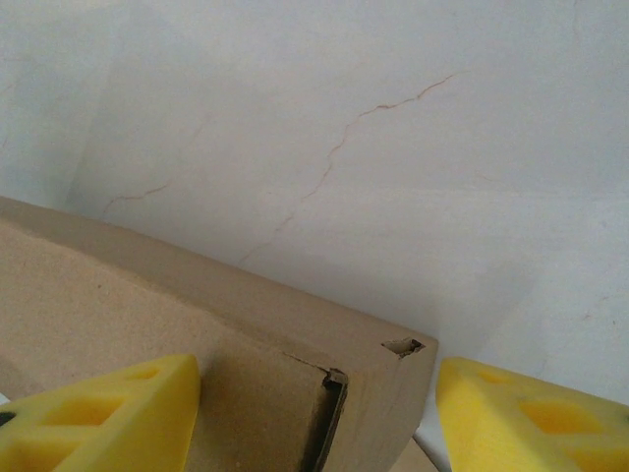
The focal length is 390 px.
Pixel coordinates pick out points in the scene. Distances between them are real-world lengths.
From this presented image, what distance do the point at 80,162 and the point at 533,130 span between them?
1.281 ft

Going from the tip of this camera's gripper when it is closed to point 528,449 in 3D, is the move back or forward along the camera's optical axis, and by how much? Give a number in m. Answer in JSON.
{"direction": "back", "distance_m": 0.038}

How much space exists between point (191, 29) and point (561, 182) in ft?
1.021

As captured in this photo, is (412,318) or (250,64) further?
(250,64)

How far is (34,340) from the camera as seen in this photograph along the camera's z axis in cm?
13.6

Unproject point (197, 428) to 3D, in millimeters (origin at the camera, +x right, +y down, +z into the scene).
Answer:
(-28, 47, 94)

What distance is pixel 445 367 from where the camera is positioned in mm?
89

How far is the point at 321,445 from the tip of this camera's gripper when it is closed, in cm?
1.7

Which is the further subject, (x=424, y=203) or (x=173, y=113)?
(x=173, y=113)

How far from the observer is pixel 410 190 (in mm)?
236

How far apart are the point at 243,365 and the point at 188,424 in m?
0.019

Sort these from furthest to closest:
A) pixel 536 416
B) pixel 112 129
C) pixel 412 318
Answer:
pixel 112 129, pixel 412 318, pixel 536 416

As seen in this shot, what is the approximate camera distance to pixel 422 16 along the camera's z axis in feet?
0.802

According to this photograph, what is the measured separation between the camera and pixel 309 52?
27.8 centimetres

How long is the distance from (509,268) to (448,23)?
154mm

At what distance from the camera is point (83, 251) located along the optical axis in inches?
5.21

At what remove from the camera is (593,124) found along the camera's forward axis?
7.80 inches

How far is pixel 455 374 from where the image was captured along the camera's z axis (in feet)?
0.270

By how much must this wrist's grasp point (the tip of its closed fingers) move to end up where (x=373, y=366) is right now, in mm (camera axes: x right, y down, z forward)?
(14, -1, 2)

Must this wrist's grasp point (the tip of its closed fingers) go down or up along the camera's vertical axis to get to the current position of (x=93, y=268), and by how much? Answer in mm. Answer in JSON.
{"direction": "up", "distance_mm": 23}

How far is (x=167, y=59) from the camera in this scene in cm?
34.2

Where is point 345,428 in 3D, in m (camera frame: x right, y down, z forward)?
(0.007, 0.043, 0.087)

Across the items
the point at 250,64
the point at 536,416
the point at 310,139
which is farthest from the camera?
the point at 250,64

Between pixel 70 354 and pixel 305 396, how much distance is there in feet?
0.293

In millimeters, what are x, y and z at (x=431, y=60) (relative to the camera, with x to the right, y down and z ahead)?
(74, -109, 238)

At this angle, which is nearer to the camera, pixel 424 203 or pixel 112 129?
pixel 424 203

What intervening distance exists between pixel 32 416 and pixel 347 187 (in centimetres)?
21.2
